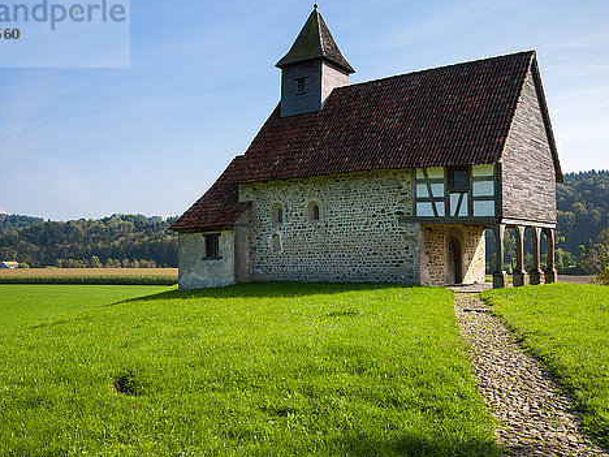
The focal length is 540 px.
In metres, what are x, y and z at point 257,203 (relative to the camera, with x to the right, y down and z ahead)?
(-2.18, -1.14, 25.01)

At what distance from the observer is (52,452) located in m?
6.45

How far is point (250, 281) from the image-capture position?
24.7 metres

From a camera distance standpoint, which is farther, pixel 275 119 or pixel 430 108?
pixel 275 119

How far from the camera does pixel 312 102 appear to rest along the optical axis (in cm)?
2585

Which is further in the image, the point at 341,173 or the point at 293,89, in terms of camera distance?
the point at 293,89

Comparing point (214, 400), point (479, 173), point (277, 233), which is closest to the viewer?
point (214, 400)

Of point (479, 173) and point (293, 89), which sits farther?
point (293, 89)

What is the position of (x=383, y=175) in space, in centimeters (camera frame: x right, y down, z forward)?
(311, -211, 2118)

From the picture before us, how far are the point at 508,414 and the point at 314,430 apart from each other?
2.52m

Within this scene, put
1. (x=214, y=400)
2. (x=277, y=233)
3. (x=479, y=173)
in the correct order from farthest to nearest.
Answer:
(x=277, y=233) > (x=479, y=173) > (x=214, y=400)

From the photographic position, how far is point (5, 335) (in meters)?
14.4

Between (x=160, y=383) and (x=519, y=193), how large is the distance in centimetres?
1631

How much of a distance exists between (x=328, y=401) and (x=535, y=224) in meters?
17.0

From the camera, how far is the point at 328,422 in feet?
22.2

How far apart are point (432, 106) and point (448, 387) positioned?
52.8 feet

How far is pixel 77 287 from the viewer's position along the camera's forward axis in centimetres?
5182

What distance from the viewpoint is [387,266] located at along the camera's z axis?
68.8 feet

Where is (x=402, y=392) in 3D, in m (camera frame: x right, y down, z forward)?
(1.37, 2.28, 7.45)

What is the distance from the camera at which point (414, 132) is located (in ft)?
69.0

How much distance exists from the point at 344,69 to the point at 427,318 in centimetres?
1812

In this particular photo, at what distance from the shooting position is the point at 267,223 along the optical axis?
2458 centimetres

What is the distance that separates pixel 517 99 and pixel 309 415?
1636 cm
